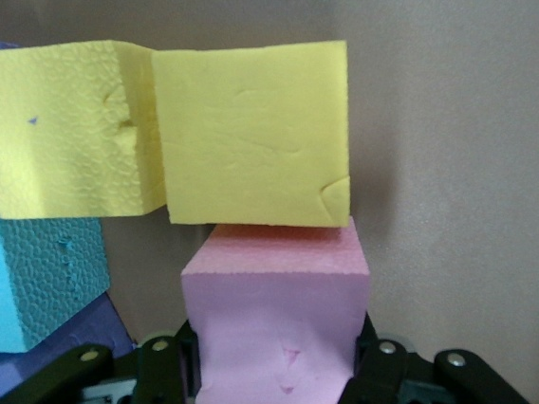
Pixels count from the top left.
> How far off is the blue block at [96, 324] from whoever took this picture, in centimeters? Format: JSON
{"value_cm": 19.5}
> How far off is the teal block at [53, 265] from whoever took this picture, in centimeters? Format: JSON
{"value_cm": 16.6}
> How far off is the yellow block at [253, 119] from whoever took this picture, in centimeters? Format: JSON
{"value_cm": 11.5}
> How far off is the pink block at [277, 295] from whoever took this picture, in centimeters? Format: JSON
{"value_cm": 11.7}
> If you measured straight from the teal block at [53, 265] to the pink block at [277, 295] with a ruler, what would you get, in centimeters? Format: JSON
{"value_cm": 11.7}
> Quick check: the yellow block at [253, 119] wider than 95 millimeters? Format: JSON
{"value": false}
